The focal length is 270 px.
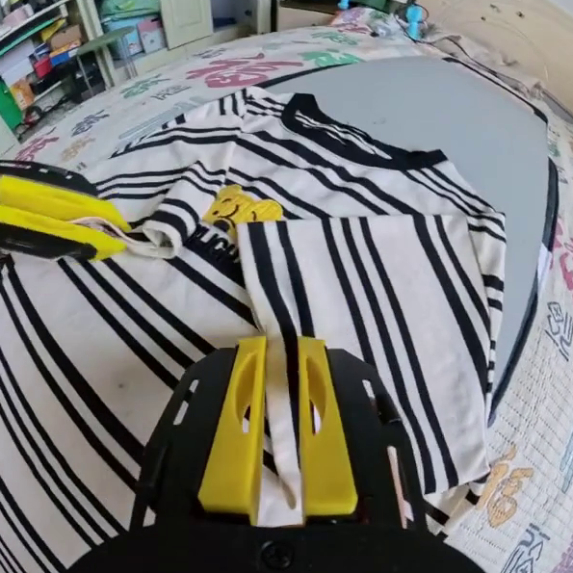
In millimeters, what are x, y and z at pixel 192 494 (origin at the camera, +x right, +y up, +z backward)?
(-24, -50, -51)

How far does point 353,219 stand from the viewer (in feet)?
0.951

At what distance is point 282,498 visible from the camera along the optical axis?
0.162m

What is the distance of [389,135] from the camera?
1.325ft

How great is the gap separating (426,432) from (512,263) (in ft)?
0.851

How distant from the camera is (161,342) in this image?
0.742 ft

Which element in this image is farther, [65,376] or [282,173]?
[282,173]

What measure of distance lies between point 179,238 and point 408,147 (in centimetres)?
36.4

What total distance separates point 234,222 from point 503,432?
0.365 meters

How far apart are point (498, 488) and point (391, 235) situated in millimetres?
296

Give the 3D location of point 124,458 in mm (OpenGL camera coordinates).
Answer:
(-141, -139, -175)

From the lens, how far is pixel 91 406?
0.642ft

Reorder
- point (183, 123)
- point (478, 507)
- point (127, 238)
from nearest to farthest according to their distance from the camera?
point (478, 507)
point (127, 238)
point (183, 123)

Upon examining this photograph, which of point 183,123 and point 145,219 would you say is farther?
point 183,123

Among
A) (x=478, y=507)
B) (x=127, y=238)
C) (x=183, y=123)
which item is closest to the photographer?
(x=478, y=507)

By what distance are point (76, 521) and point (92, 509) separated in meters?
0.029

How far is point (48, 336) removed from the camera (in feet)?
0.751

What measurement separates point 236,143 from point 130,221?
18.1 cm

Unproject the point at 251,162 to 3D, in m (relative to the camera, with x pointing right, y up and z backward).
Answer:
(-0.044, 0.164, -0.346)

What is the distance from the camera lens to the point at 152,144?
382 millimetres

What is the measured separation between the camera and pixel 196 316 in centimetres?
23.9

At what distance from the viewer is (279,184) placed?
321 mm
